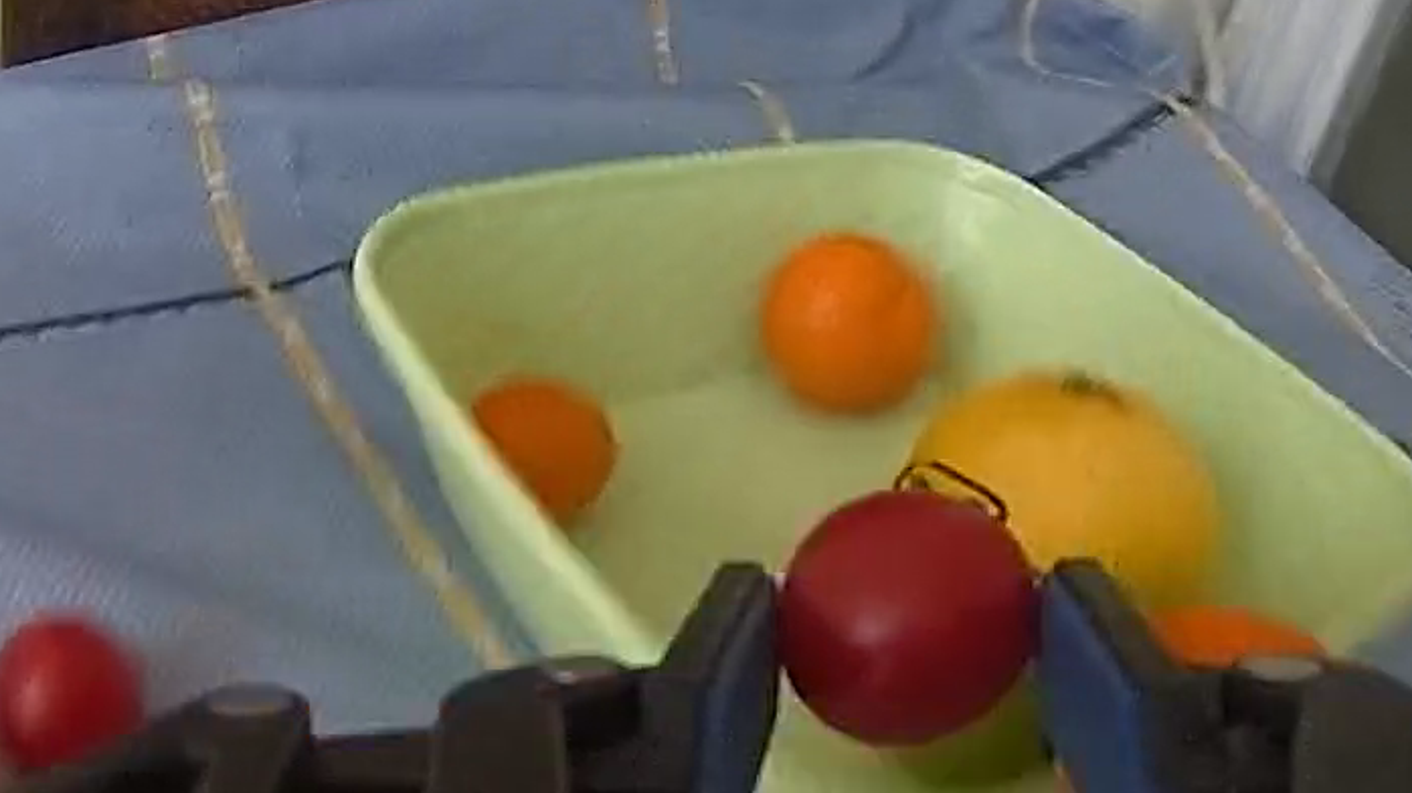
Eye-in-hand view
Query: Give your best guess for how wide the orange at <852, 312> is.
Result: 4.0 cm.
Query: Identify the one closer to the camera: the orange at <852, 312> or the red tomato at <65, 688>.
Result: The red tomato.
